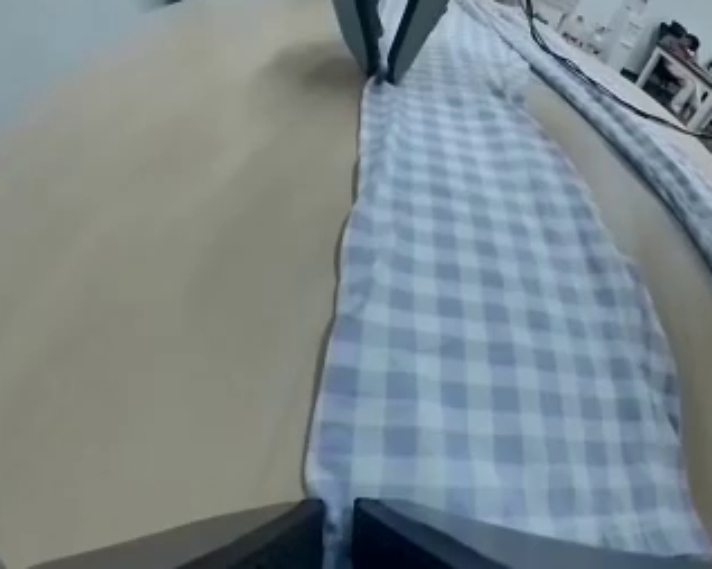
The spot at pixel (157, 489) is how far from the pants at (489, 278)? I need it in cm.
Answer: Roughly 17.7 centimeters.
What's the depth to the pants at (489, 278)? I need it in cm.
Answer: 17.3 centimeters or so.
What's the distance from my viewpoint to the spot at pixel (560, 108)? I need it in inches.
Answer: Its depth is about 13.3 inches.
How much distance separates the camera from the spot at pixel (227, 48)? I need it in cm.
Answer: It's about 32.9 centimeters away.
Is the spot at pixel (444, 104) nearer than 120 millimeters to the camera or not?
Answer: no
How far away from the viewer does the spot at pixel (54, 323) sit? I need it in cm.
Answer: Close to 12.7 centimeters.
